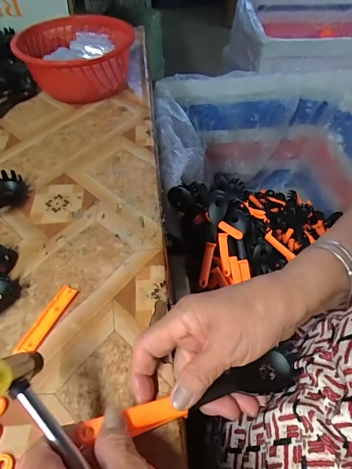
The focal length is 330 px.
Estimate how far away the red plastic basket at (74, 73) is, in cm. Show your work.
Opposite edges: (10, 41), (134, 40)
Actual span: about 20.1 cm
Apparent span = sqrt((134 - 10)^2 + (41 - 40)^2) = 124 px
Depth = focal length * actual span / apparent span = 330 * 20.1 / 124 = 53.5 cm
